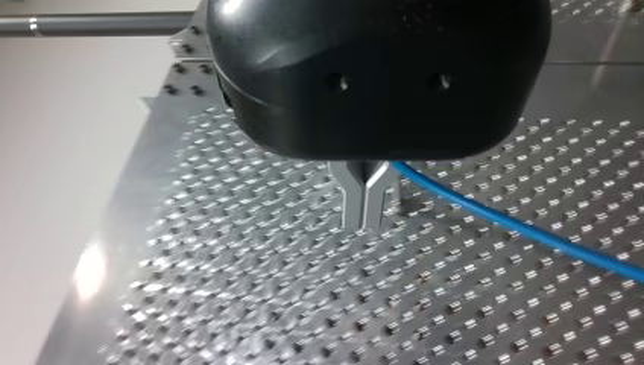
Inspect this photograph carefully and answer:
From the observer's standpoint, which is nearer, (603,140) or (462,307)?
(462,307)

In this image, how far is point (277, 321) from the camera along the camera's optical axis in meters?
0.327

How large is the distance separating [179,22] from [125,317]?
0.388 meters

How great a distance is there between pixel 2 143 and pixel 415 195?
0.563 meters

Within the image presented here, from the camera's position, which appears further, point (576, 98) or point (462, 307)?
point (576, 98)

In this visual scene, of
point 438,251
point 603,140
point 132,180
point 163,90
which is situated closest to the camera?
point 438,251

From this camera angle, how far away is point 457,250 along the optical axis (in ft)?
1.094

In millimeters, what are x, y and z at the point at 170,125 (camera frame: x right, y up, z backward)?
(-151, 69, -446)

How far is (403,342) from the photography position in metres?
0.306

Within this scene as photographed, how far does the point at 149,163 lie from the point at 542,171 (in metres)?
0.336

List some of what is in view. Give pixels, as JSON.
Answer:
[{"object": "blue cable", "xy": [515, 224]}]

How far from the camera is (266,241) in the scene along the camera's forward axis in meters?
0.366

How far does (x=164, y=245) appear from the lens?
1.230 feet

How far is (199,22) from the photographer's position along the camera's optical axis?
525 mm

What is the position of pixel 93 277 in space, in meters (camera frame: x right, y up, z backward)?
(-0.186, -0.064, -0.369)

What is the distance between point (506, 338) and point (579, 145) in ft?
0.559

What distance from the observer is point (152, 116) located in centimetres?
45.6

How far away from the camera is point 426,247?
1.114 feet
